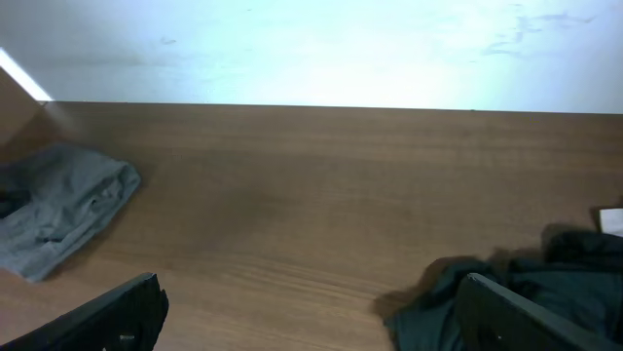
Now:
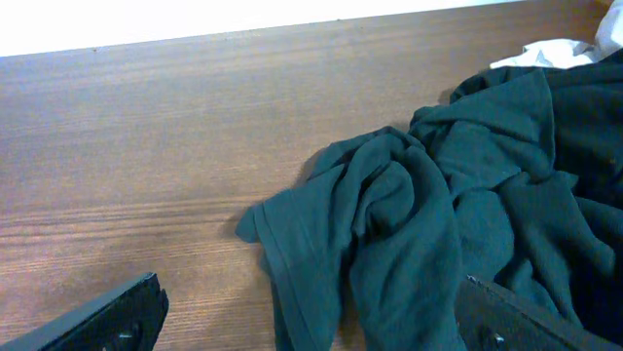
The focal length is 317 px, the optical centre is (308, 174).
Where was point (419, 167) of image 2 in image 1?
hidden
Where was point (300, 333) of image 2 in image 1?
out of view
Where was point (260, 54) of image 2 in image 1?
[401, 143]
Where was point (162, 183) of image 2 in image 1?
[332, 258]
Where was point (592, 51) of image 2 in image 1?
out of view
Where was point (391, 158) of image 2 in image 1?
hidden
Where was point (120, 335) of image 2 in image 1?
on the gripper
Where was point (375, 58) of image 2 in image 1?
[497, 170]
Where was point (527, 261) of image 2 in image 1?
out of view
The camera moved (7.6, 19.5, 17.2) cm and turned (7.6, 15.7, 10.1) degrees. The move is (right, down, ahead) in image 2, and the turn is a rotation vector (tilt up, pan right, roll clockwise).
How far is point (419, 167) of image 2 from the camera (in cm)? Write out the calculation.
Match in image 1: hidden, so can't triangulate
Depth by eye ≈ 21.8 cm
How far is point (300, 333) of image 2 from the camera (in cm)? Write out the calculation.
Match in image 1: out of view, so can't triangulate
Depth by eye ≈ 18.7 cm
